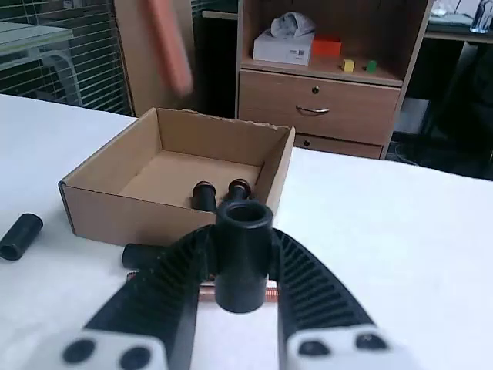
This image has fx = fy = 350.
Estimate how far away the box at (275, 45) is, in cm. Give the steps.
Real size ≈ 20.9 cm
Edge pixels: (254, 43), (310, 49)
Size in pixels = √((310 - 254)² + (49 - 43)²) = 56 px
Depth = focal length · real size / size in pixels = 350 · 20.9 / 56 = 130.6 cm
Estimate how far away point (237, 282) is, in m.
0.123
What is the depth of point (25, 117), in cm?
46.5
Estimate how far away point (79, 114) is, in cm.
48.5
